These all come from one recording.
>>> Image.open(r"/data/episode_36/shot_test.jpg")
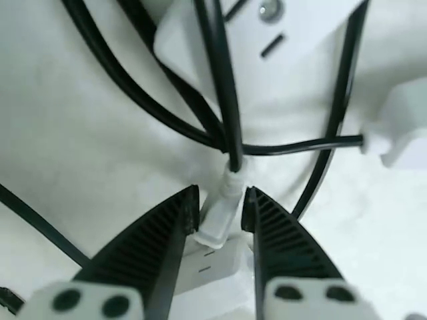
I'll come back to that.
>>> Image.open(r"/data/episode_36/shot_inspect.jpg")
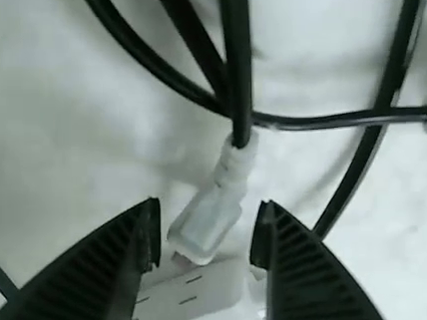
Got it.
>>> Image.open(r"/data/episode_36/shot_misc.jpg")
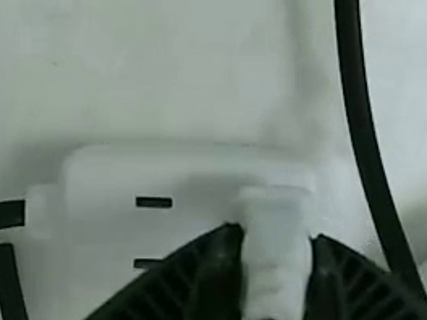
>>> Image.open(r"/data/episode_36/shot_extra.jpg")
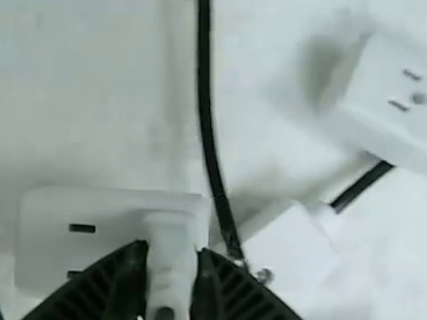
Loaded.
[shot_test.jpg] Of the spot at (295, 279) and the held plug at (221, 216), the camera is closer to the spot at (295, 279).
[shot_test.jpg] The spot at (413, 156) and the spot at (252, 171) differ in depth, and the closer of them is the spot at (413, 156).
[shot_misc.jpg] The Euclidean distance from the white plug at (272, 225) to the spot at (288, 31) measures 1.8 inches.
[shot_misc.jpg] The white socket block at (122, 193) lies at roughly 6.0 inches from the camera.
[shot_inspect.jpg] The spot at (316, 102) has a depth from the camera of 4.8 inches.
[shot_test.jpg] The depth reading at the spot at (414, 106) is 3.5 inches.
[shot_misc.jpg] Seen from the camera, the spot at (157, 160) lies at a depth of 6.0 inches.
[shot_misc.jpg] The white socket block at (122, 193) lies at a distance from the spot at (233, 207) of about 0.9 inches.
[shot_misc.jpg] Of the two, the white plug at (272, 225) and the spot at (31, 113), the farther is the spot at (31, 113).
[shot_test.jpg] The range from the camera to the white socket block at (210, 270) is 5.5 inches.
